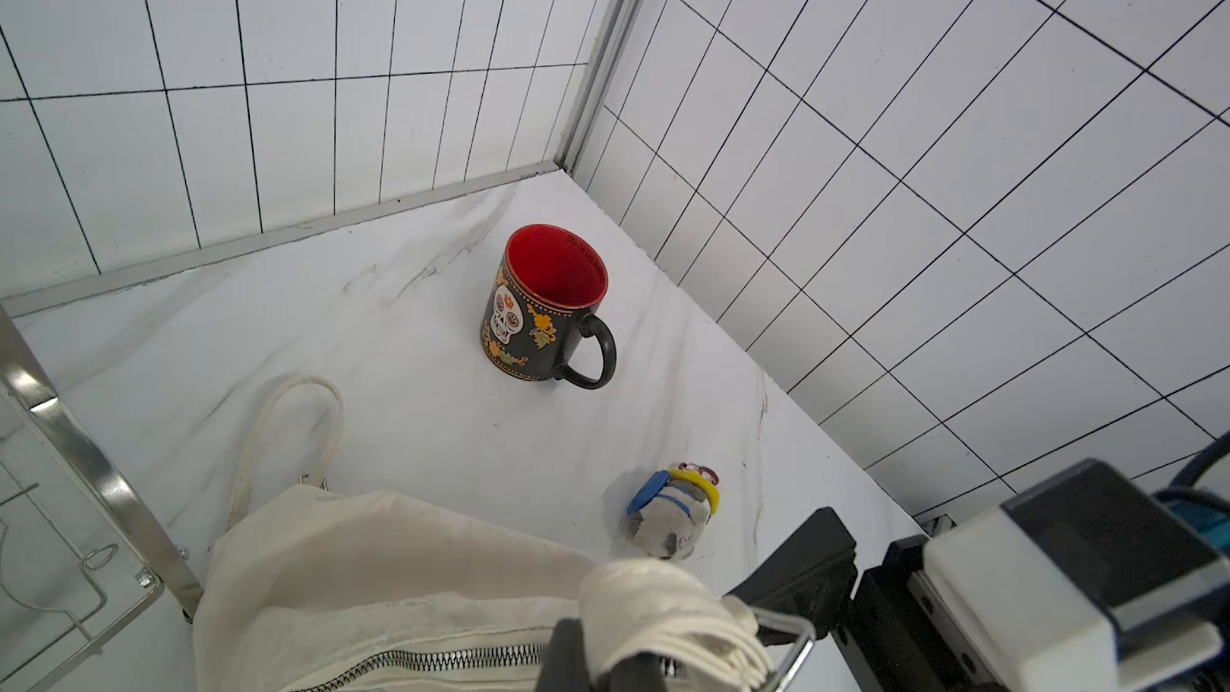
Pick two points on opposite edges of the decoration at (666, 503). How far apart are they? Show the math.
Real span: about 6.2 cm
Edges: (641, 488), (704, 527)
Span in the image = sqrt((704 - 641)^2 + (527 - 488)^2) = 74 px
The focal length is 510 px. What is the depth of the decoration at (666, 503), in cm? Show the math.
Distance = focal length * real span / span in the image = 510 * 6.2 / 74 = 42.7 cm
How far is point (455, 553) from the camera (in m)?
0.298
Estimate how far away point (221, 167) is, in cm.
43.8
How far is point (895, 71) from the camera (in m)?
0.511
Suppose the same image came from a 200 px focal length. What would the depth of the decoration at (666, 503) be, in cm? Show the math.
Distance = focal length * real span / span in the image = 200 * 6.2 / 74 = 16.8 cm
